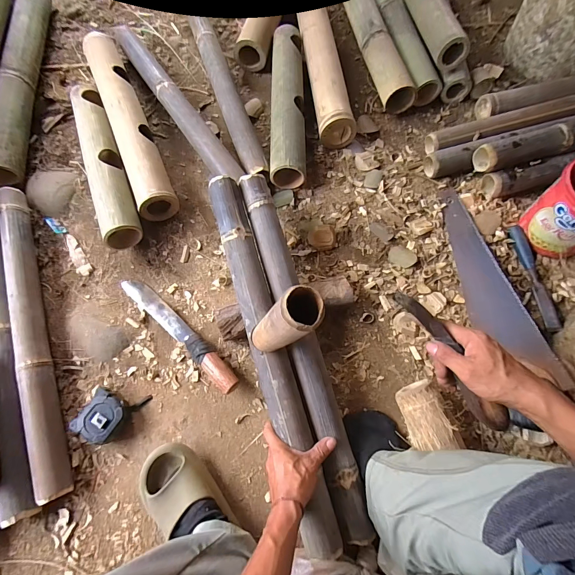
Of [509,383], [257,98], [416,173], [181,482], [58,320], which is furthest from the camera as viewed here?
[257,98]

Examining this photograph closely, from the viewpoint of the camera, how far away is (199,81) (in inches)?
34.82

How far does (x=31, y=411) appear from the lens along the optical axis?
57.7 cm

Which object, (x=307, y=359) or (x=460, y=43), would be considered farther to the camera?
(x=460, y=43)

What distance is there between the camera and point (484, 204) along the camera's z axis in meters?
0.71

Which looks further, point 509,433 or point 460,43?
point 460,43

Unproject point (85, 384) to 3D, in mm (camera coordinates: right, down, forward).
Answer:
(-405, 195, 641)

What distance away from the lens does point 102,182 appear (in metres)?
0.69

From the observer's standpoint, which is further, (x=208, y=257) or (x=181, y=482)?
(x=208, y=257)

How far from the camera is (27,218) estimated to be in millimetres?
741

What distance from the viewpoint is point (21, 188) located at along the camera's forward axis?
0.77 meters

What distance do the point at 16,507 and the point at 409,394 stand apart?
2.238ft

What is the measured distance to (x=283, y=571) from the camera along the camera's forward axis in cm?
36.7

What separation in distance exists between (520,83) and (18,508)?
1.43 metres

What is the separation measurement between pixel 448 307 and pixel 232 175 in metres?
0.54

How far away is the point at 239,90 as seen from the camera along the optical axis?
2.880 ft

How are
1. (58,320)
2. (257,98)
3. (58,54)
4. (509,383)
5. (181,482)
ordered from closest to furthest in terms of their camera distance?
(509,383)
(181,482)
(58,320)
(257,98)
(58,54)

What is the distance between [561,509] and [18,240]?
933mm

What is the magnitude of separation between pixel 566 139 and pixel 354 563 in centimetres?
88.6

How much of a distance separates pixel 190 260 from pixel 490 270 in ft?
2.08

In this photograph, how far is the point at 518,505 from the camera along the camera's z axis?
0.24 meters

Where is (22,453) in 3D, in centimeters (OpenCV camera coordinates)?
(-46.3, 29.0, 55.9)

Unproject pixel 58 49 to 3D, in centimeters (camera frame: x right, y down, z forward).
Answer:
(-67.8, -70.3, 94.4)
